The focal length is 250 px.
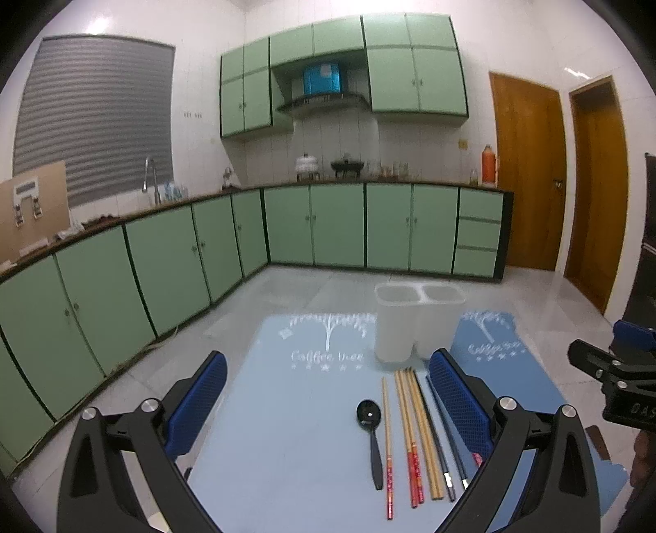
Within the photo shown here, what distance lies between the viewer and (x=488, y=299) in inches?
61.68

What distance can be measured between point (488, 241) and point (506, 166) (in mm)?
912

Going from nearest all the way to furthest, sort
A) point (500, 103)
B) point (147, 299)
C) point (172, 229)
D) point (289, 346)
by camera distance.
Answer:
1. point (289, 346)
2. point (147, 299)
3. point (172, 229)
4. point (500, 103)

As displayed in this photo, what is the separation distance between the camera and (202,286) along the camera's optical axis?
1.535 metres

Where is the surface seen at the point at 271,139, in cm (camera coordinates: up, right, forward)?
(154.0, -62.4, 243.0)

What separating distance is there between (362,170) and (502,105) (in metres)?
1.625

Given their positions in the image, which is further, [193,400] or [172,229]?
[172,229]

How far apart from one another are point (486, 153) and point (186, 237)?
2.270 metres

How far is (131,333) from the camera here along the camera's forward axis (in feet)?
3.431

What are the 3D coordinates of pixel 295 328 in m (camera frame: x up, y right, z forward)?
(-0.106, -0.069, 0.529)

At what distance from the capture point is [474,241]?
5.612 feet

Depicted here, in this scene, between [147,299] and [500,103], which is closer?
[147,299]

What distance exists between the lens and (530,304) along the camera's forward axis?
4.698 ft

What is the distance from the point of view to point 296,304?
169.8 cm

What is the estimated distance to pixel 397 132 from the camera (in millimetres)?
2025

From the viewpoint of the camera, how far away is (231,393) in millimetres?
357

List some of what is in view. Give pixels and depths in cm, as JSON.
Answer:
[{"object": "black spoon", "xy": [371, 435], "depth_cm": 27.9}]

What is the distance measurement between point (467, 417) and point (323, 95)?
7.404 ft
